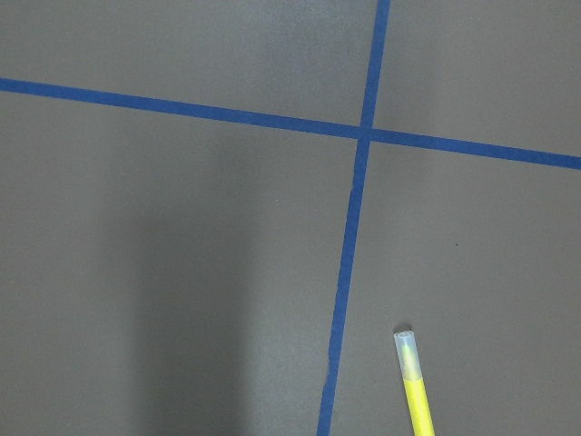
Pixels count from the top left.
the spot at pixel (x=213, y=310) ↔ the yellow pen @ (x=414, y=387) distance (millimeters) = 173
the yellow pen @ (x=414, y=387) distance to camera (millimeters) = 337
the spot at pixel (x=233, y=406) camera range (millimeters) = 340
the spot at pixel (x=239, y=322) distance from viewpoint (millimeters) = 338
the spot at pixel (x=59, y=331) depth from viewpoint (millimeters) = 338
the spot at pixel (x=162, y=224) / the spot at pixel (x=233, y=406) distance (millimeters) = 158
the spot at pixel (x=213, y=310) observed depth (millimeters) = 338
